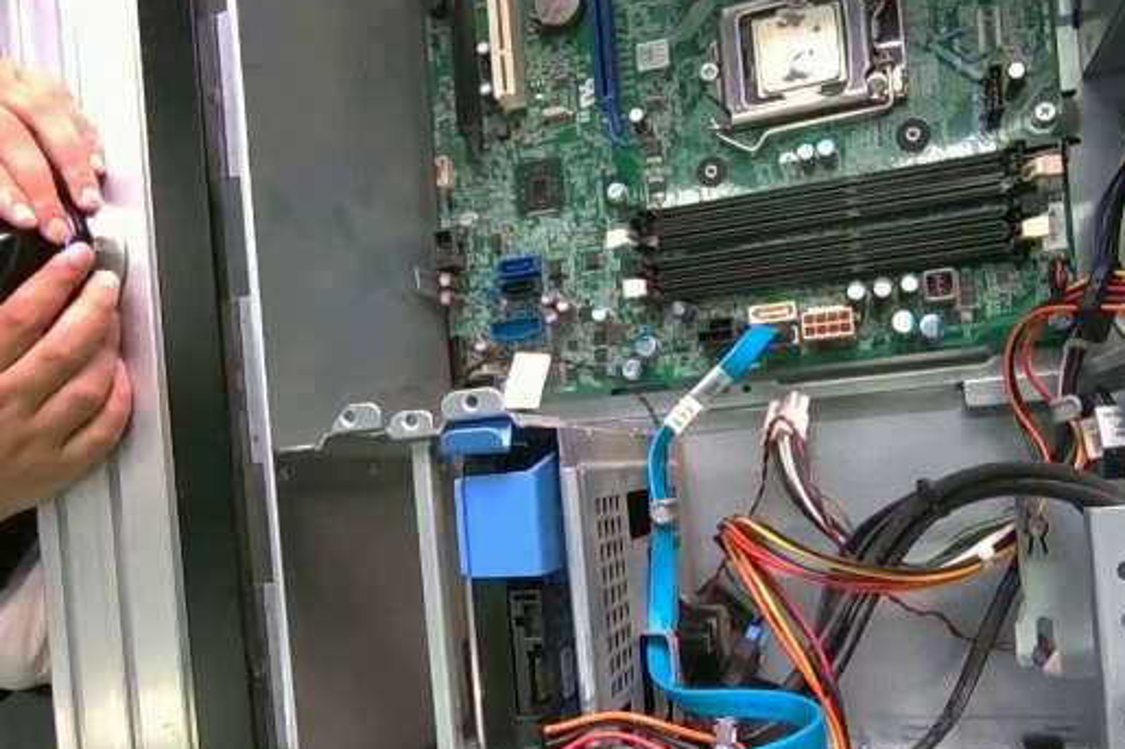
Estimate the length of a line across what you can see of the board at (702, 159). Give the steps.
True size ≈ 24.2 cm
Endpoints: (439, 176), (1054, 138)
Size in the image = √((1054 − 439)² + (176 − 138)²) = 616 px
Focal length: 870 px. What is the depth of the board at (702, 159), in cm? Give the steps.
Depth = focal length × true size ÷ size in the image = 870 × 24.2 ÷ 616 = 34.2 cm
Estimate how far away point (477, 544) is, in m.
0.22
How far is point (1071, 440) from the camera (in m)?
0.29
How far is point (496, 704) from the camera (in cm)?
22.8
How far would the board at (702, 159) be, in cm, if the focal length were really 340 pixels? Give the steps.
Depth = focal length × true size ÷ size in the image = 340 × 24.2 ÷ 616 = 13.4 cm
